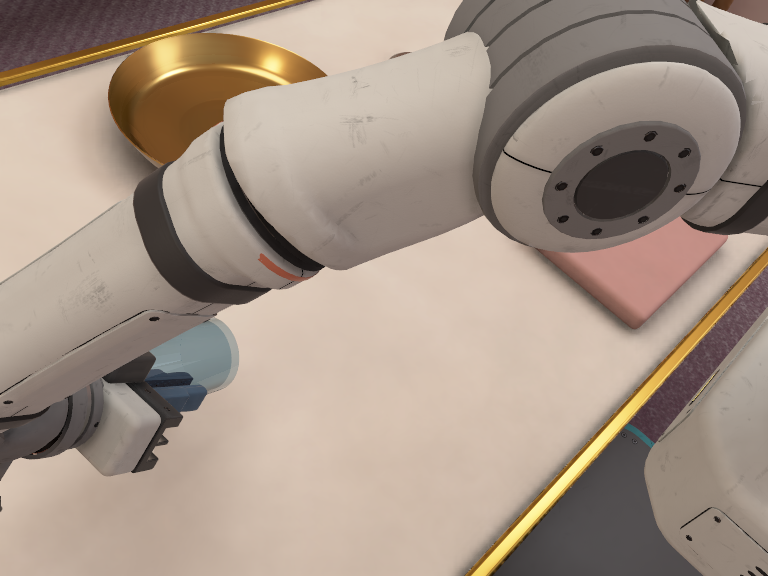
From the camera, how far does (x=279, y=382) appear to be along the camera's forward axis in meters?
0.739

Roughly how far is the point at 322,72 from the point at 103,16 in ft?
3.430

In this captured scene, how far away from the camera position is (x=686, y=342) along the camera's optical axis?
898 mm

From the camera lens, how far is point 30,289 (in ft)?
1.036

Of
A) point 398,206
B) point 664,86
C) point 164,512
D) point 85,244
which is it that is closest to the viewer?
point 664,86

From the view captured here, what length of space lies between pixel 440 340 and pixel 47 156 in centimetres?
50.9

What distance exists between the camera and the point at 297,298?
812 millimetres

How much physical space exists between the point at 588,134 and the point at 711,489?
32.2 centimetres

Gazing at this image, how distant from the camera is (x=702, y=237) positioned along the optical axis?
1.010 meters

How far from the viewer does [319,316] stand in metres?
0.804

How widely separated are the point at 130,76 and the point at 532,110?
31.57 inches

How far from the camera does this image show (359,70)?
0.278 metres

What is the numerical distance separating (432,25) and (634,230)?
1065mm

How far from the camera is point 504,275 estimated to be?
0.913 m

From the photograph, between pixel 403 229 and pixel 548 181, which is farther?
pixel 403 229

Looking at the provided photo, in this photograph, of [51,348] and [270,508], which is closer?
[51,348]

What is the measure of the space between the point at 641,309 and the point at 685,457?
1.384ft

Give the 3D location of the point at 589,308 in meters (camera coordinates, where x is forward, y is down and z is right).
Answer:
(0.912, 0.026, 0.258)

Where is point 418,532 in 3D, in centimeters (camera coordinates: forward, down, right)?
(67.4, 22.7, 3.2)

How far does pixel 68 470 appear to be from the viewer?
63.3 centimetres

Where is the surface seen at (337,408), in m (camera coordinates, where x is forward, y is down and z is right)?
(0.736, 0.122, -0.047)

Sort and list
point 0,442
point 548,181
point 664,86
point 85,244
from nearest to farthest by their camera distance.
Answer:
point 664,86 < point 548,181 < point 85,244 < point 0,442

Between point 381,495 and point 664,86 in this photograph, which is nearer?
point 664,86
